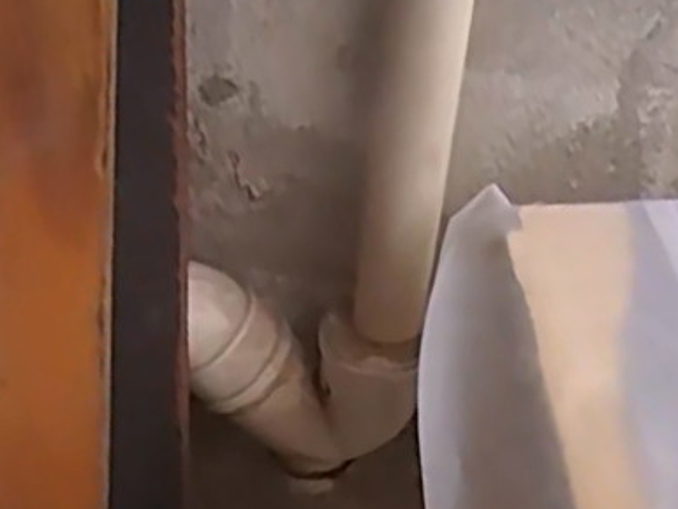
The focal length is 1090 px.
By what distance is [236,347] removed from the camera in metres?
0.732

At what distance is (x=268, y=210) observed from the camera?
739 millimetres

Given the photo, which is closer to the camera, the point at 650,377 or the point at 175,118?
the point at 650,377

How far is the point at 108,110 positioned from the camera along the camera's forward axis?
595mm

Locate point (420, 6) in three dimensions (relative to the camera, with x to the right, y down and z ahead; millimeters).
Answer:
(45, -138, 597)

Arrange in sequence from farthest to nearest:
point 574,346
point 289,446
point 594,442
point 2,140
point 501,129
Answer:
1. point 289,446
2. point 501,129
3. point 2,140
4. point 574,346
5. point 594,442

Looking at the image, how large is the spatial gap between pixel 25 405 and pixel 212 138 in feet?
0.647

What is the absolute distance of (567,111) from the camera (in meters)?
0.681

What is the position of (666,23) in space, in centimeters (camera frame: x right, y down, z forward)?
(19.7, -13.8, 63.9)

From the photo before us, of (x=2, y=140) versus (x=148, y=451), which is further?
(x=148, y=451)

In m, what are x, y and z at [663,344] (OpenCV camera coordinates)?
(0.159, 0.044, 0.534)

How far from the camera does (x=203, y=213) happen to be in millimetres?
741

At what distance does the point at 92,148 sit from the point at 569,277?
269mm

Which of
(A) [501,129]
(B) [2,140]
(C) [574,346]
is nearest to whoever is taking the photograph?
(C) [574,346]

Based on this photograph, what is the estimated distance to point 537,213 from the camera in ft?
2.106

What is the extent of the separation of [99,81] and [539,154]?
0.943ft

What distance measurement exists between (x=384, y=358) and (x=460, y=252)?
0.130 metres

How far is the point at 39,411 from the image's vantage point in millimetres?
665

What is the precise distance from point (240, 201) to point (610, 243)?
0.830ft

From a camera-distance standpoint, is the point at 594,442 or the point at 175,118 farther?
the point at 175,118

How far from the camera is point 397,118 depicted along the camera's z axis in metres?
0.659

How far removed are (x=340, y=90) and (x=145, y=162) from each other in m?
0.131

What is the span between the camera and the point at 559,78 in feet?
2.183
